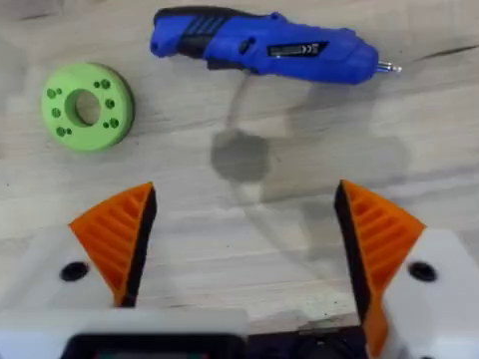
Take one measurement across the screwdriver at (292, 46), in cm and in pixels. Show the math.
Real size: about 19.7 cm
Edges: (154, 30), (378, 56)
Apparent size = sqrt((378 - 154)^2 + (56 - 30)^2) = 226 px
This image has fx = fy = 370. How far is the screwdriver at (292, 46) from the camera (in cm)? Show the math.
Distance from the camera = focal length * real size / apparent size = 370 * 19.7 / 226 = 32.3 cm
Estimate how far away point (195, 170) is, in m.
0.386
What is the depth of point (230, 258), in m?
0.403
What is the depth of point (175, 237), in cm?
40.4
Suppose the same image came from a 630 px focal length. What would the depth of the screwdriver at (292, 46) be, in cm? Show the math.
Distance from the camera = focal length * real size / apparent size = 630 * 19.7 / 226 = 54.9 cm
